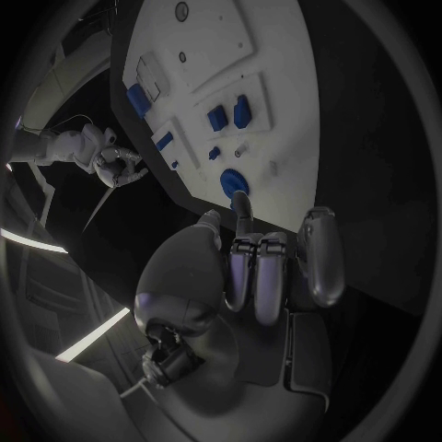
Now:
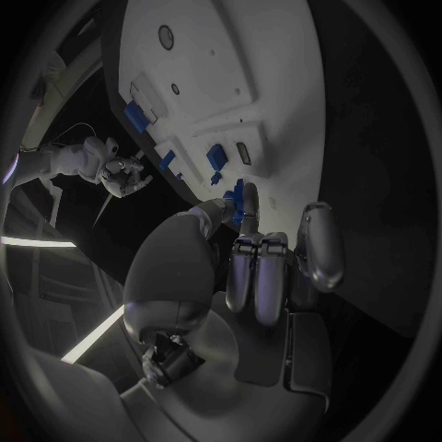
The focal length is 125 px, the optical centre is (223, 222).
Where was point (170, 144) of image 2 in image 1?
[169, 124]
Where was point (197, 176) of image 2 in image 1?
[194, 160]
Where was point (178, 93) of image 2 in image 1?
[184, 61]
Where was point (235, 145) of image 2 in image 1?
[236, 100]
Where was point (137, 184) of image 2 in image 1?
[131, 176]
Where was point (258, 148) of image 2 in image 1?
[259, 95]
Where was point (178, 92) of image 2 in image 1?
[184, 60]
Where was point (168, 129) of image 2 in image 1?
[168, 109]
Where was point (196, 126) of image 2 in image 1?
[197, 96]
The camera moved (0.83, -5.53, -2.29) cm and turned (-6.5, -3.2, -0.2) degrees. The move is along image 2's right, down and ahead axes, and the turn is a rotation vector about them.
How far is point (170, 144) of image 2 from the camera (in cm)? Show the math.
In image 1: (169, 124)
Lens distortion: too large to triangulate
Depth ≈ 21.4 cm
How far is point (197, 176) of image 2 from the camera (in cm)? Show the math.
In image 1: (194, 160)
Lens distortion: too large to triangulate
Depth ≈ 26.5 cm
